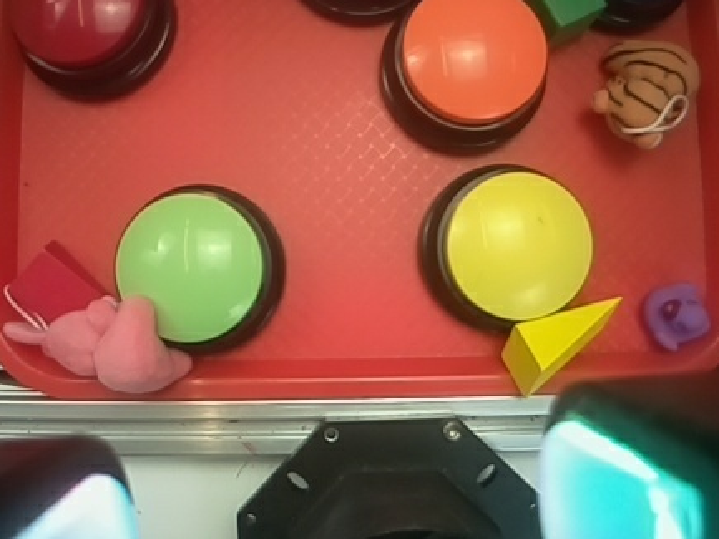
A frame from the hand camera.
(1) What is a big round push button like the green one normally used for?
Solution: Pressing to trigger something, such as a sound or light
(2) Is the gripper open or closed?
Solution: Open, fingers wide apart
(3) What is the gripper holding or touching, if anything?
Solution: The gripper doesn't appear to be holding anything.
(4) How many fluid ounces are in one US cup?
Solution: 8 fluid ounces
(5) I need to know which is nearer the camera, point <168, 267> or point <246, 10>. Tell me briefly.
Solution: Looks like point <168, 267>.
